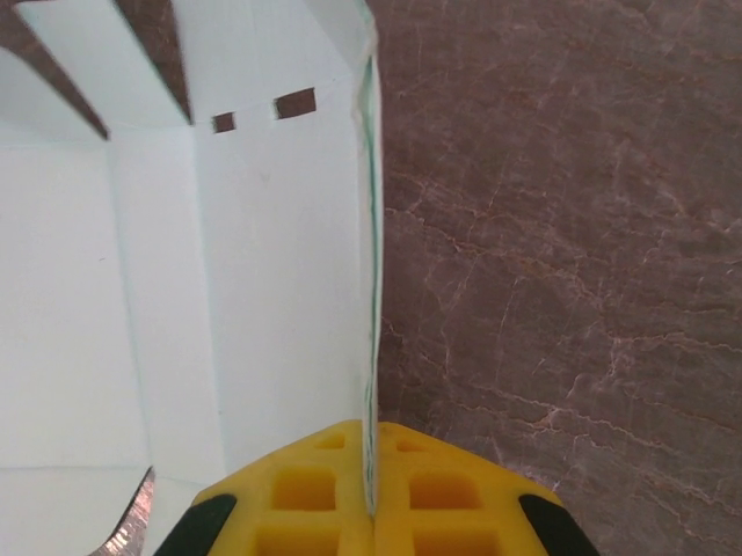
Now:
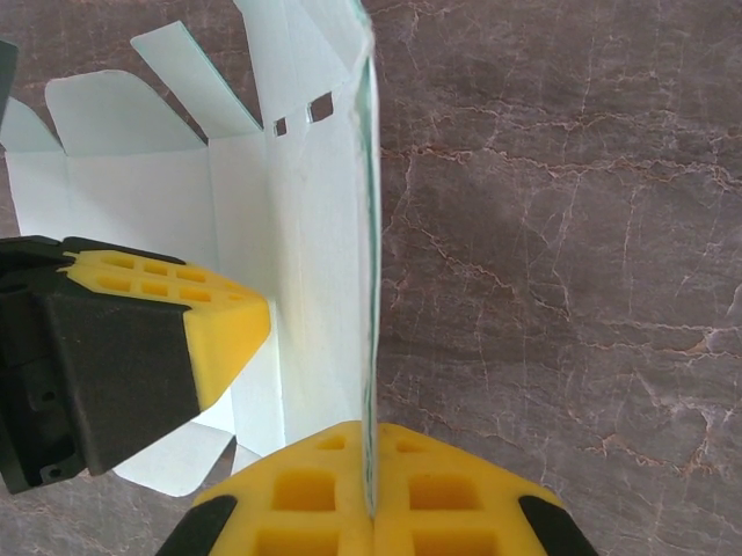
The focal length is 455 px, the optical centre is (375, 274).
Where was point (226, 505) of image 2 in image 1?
on the gripper
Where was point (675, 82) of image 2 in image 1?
[558, 206]
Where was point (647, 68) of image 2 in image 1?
[541, 189]
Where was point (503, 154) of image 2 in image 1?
[421, 220]
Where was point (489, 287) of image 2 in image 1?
[383, 333]
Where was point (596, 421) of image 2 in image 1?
hidden
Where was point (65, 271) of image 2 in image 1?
out of view
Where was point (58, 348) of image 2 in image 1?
moved
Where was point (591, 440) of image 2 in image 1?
hidden
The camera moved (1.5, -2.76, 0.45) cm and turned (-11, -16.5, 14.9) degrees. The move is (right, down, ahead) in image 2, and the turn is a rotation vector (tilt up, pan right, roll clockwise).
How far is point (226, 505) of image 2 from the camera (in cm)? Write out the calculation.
Same point in image 1: it moves with the camera, so can't triangulate
Depth ~ 6.2 cm
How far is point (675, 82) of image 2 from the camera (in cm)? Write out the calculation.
Same point in image 1: (558, 206)
Lens distortion: small
With the camera's turn undone = (558, 206) rotated by (11, 16.5, -14.9) degrees = (709, 14)
Disparity in y = 14 - 82 = -68 px
Pixels from centre = 14 - 274 = -260 px
Depth = (focal length * move down - pixels from centre * move ahead) / disparity = (455 * (-2.76) - (-260) * 0.45) / (-68) = (-1255.8 - (-117)) / (-68) = -1138.8 / (-68) = 16.7 cm
